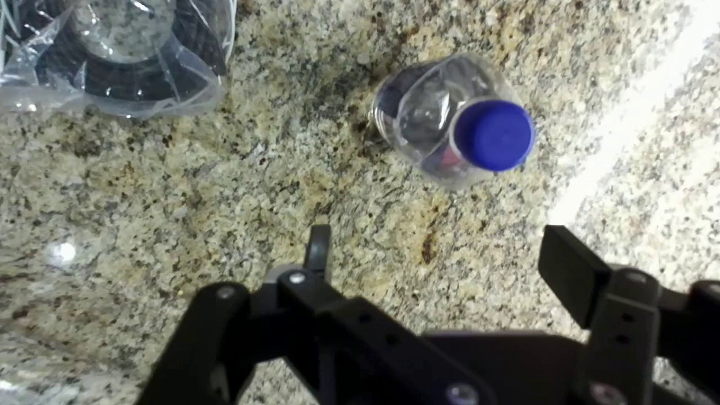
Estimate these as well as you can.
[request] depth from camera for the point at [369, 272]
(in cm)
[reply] roughly 38.2 centimeters
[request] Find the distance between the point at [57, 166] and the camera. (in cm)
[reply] roughly 32.8 centimeters
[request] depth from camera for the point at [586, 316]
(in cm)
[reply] roughly 13.3 centimeters
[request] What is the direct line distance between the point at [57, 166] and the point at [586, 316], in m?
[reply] roughly 0.376 meters
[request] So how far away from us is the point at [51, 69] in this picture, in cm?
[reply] roughly 28.1 centimeters
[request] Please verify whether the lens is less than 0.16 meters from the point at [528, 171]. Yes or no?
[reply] no
